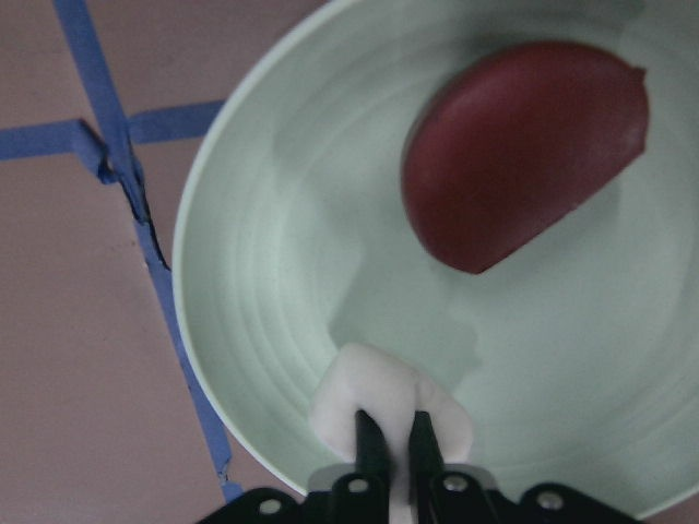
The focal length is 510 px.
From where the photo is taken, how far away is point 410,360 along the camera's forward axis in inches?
7.50

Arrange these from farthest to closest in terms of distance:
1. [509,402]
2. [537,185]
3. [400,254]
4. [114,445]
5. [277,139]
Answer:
1. [114,445]
2. [509,402]
3. [400,254]
4. [277,139]
5. [537,185]

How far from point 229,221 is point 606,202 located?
0.385 ft

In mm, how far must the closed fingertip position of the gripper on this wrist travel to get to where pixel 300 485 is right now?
49

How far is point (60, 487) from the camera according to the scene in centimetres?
24.4

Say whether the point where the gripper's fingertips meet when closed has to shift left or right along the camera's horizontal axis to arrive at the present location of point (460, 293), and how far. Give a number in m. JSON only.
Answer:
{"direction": "right", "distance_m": 0.025}

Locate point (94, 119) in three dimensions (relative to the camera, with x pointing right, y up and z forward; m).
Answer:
(-0.083, 0.047, 0.163)

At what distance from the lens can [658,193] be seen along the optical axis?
0.508ft

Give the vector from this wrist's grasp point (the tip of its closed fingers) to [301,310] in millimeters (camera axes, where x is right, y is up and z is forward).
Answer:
(-31, 41, 22)

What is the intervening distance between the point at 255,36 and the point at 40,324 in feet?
0.467

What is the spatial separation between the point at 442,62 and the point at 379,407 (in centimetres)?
10.7

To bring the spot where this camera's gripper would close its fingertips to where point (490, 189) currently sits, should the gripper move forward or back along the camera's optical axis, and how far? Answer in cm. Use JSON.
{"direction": "back", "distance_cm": 4.0}

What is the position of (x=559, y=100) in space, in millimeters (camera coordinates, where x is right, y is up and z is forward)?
(46, 36, 112)

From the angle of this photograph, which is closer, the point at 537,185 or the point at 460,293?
the point at 537,185

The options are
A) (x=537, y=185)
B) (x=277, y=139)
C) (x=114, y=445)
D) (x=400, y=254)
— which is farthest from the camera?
(x=114, y=445)

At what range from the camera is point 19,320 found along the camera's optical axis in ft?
0.661

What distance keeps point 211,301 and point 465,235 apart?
8.7 centimetres

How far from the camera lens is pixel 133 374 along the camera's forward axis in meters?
0.209

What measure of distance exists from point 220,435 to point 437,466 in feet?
0.414

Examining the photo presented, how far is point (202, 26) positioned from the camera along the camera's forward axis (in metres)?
0.148

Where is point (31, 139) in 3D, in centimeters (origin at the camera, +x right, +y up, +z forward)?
(-10.6, 4.1, 16.7)

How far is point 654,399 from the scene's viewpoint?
0.602ft

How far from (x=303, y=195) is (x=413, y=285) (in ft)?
0.162

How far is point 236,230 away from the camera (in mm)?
161

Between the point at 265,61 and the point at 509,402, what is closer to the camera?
the point at 265,61

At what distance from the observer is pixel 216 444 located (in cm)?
22.3
